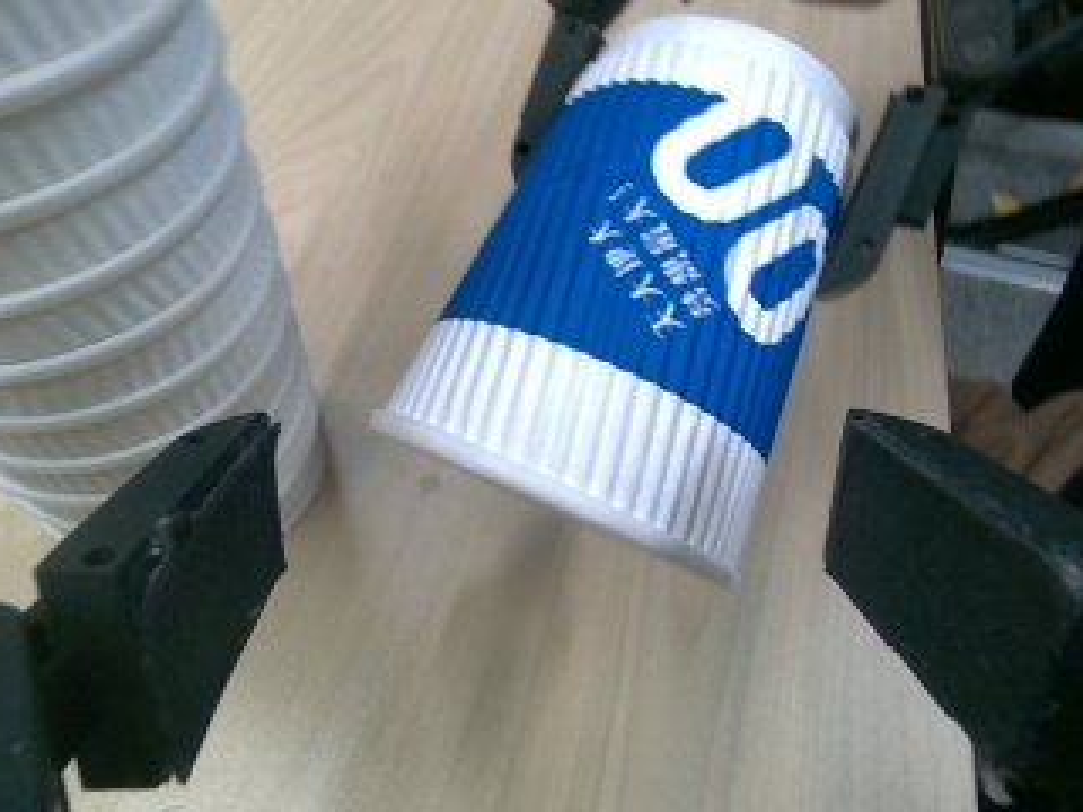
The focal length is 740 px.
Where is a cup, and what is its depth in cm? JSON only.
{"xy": [600, 373], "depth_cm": 11.2}
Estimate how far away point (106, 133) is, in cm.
10.1
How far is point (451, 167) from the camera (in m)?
0.299
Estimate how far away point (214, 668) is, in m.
0.079
